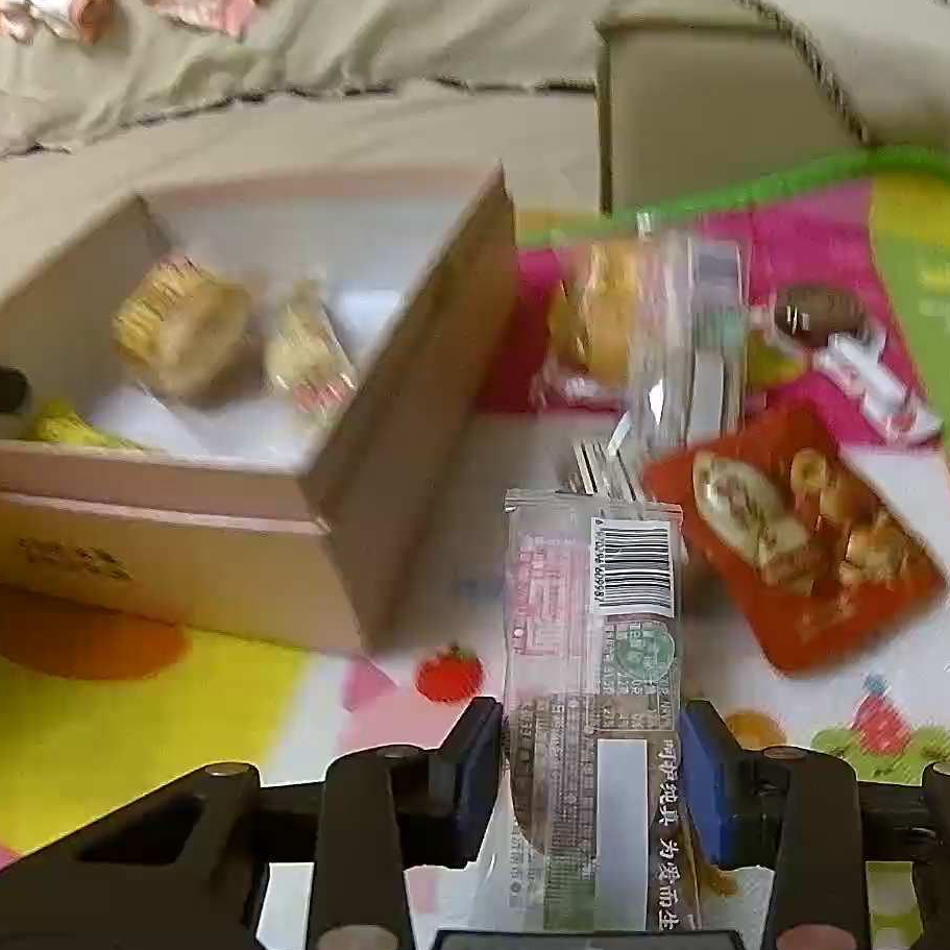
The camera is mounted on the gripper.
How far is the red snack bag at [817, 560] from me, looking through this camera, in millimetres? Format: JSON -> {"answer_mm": 214}
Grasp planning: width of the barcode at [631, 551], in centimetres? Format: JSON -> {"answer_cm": 1.5}
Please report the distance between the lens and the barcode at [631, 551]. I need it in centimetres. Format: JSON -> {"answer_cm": 14.4}
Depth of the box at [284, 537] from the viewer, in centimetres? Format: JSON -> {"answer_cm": 17.3}
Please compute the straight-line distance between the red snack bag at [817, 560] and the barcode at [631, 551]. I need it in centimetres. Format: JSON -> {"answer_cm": 9.0}
